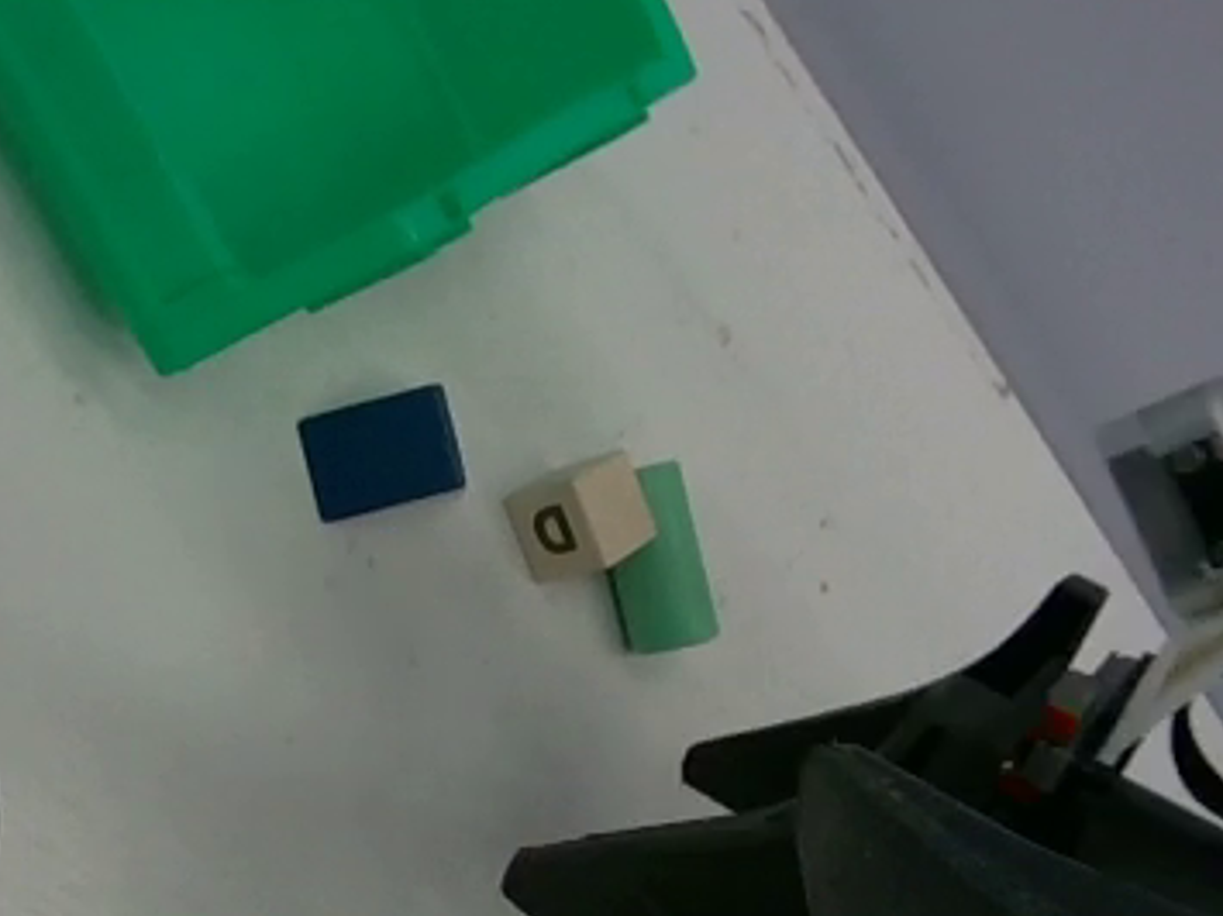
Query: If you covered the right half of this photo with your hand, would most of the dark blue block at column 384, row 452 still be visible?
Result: Yes.
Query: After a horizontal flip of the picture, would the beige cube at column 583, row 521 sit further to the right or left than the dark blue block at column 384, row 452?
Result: Left.
